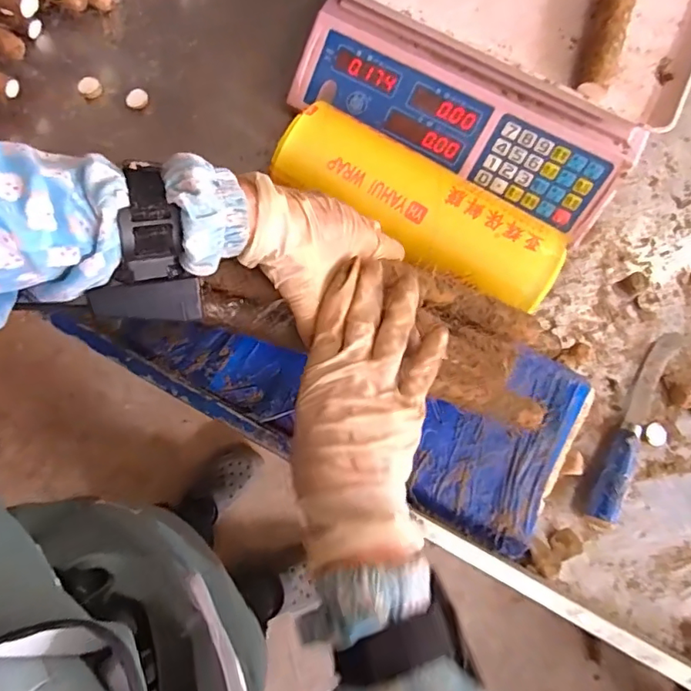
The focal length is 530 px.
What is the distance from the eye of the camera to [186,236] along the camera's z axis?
294 millimetres

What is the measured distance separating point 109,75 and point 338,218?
388mm

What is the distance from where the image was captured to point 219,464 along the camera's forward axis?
1.234 meters

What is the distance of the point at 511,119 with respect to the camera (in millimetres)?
496

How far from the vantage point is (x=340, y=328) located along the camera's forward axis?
360 millimetres

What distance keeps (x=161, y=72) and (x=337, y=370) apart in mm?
432

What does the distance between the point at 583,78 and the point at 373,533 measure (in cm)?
40.7

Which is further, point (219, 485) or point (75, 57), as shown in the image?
point (219, 485)

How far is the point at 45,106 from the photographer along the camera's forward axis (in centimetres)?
55.0

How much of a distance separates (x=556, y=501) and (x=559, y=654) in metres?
1.017

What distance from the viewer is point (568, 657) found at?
4.361 ft

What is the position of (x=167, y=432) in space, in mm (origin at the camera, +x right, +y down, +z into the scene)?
(-427, 201, 1281)

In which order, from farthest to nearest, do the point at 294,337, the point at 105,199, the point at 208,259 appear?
the point at 294,337 → the point at 208,259 → the point at 105,199

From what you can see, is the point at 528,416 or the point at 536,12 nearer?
the point at 528,416

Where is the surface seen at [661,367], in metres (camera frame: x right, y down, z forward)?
(0.312, 0.018, 0.553)

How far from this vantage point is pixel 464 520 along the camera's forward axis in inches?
18.01

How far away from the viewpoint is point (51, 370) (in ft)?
4.141

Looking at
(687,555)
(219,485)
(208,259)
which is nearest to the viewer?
(208,259)

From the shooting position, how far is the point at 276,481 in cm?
132.8

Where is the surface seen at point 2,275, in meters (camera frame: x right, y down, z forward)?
(-0.186, -0.038, 0.275)

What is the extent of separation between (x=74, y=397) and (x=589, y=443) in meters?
1.165

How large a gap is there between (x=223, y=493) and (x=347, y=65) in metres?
0.965
